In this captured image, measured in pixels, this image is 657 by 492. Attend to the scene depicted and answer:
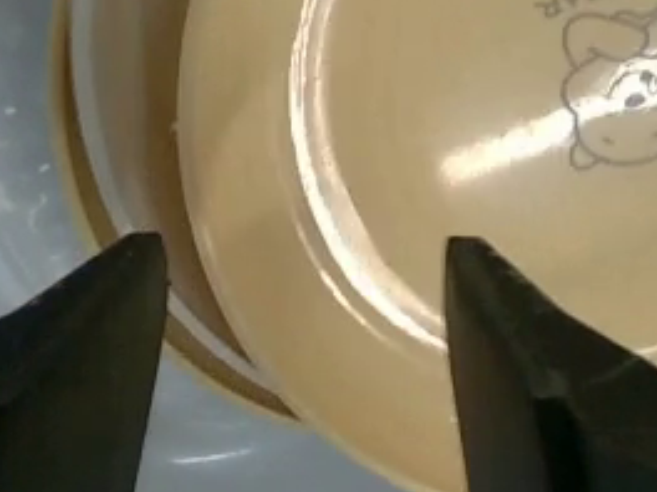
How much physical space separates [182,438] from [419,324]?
113 millimetres

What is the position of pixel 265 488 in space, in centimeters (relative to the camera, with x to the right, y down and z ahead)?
(-2.0, 7.6, 31.7)

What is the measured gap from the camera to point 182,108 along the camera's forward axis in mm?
169

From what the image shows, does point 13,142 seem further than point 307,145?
Yes

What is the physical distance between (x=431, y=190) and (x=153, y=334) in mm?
87

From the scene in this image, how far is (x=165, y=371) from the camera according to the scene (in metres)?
0.287

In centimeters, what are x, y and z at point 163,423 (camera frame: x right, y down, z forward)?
(-4.9, 5.2, 29.6)

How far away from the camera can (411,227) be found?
210 mm

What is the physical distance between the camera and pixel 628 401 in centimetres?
8.4

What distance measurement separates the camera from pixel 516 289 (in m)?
0.117

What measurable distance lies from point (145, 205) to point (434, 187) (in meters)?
0.062

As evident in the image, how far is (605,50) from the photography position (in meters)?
0.207

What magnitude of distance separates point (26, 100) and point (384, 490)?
17.3 centimetres

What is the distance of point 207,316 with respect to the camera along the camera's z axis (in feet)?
0.652

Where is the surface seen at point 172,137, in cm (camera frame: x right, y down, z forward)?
(-2.8, -2.0, 17.5)

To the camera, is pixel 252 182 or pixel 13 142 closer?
pixel 252 182

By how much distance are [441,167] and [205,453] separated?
0.140 m

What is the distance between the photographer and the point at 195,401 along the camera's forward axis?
295 millimetres

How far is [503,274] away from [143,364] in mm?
49

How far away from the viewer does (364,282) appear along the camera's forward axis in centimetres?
20.8
